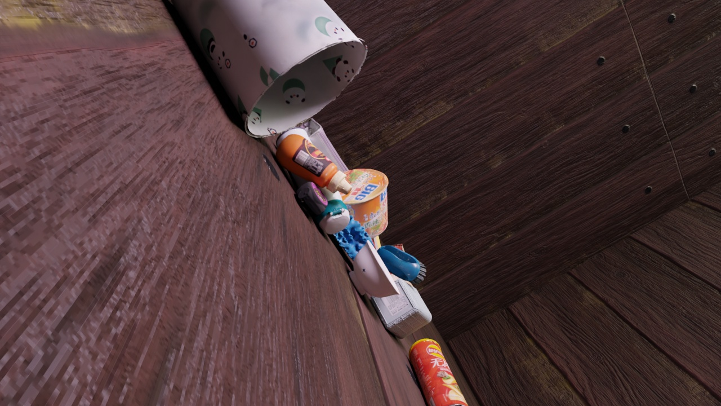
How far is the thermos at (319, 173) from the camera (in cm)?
99.2
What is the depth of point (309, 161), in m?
0.895
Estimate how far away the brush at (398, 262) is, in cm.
112.1
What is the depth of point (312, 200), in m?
0.884
